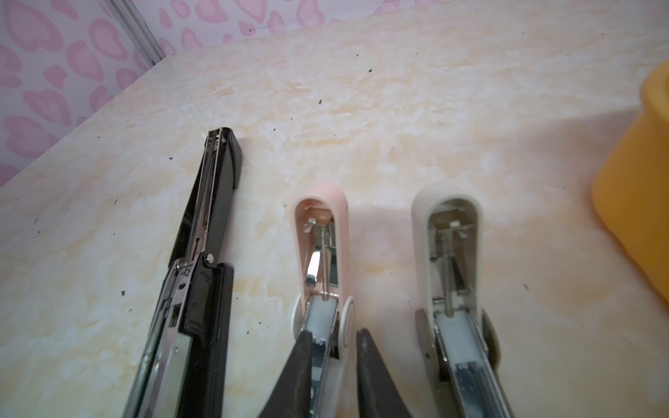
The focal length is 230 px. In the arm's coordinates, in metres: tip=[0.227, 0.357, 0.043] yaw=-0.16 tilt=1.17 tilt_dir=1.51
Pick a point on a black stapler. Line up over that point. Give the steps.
Black stapler: pixel (213, 231)
Where the gripper would land: (340, 353)
Offset right in the picture ≈ -0.088 m
Offset up in the picture ≈ 0.074 m
Picture right, in the arm's axes = (cos(yaw), sin(yaw)) = (cos(-0.16), sin(-0.16)) = (0.987, -0.159)
Picture up, in the arm's axes = (-sin(yaw), cos(yaw)) = (0.159, 0.987)
Move = offset right · picture right + offset up · picture up = -0.088 · (0.987, -0.159) + 0.074 · (0.159, 0.987) = (-0.075, 0.087) m
Goal = tip + move = (0.227, 0.357) + (-0.075, 0.087) = (0.152, 0.444) m
Length of the move = √((-0.075)² + 0.087²) = 0.115 m
Lined up already (within 0.02 m)? 0.115 ≥ 0.02, so no
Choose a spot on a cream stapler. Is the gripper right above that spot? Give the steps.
Cream stapler: pixel (452, 245)
Where the gripper would land: (340, 353)
Offset right in the picture ≈ 0.052 m
Offset up in the picture ≈ 0.025 m
Picture right, in the arm's axes = (cos(yaw), sin(yaw)) = (cos(-0.16), sin(-0.16)) = (0.987, -0.159)
Picture up, in the arm's axes = (-sin(yaw), cos(yaw)) = (0.159, 0.987)
Move = offset right · picture right + offset up · picture up = 0.052 · (0.987, -0.159) + 0.025 · (0.159, 0.987) = (0.055, 0.016) m
Goal = tip + move = (0.227, 0.357) + (0.055, 0.016) = (0.282, 0.373) m
Length of the move = √(0.055² + 0.016²) = 0.057 m
Lined up (within 0.02 m)? 0.057 ≥ 0.02, so no
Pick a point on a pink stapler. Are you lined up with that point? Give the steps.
Pink stapler: pixel (321, 231)
Where the gripper would land: (340, 353)
Offset right in the picture ≈ 0.001 m
Offset up in the picture ≈ 0.035 m
Picture right, in the arm's axes = (cos(yaw), sin(yaw)) = (cos(-0.16), sin(-0.16)) = (0.987, -0.159)
Picture up, in the arm's axes = (-sin(yaw), cos(yaw)) = (0.159, 0.987)
Move = offset right · picture right + offset up · picture up = 0.001 · (0.987, -0.159) + 0.035 · (0.159, 0.987) = (0.007, 0.034) m
Goal = tip + move = (0.227, 0.357) + (0.007, 0.034) = (0.234, 0.391) m
Length of the move = √(0.007² + 0.034²) = 0.035 m
Lined up (within 0.02 m)? 0.035 ≥ 0.02, so no
